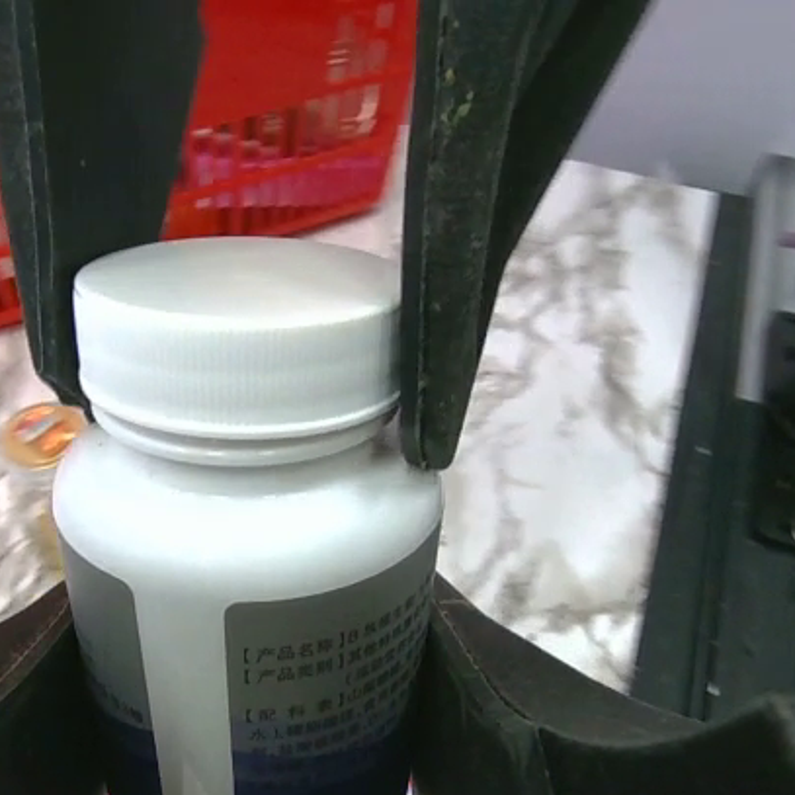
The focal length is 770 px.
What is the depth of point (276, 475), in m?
0.081
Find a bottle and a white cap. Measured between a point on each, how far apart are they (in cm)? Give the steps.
Bottle: pixel (245, 516), depth ≈ 8.1 cm
White cap: pixel (209, 336), depth ≈ 7.2 cm
Difference across the image ≈ 1.7 cm
Depth difference = 8.1 − 7.2 = 0.9 cm
Straight-line distance = √(difference across the image² + depth difference²) = √(1.7² + 0.9²) = 1.9 cm
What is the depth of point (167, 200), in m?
0.108
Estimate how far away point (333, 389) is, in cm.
7.6
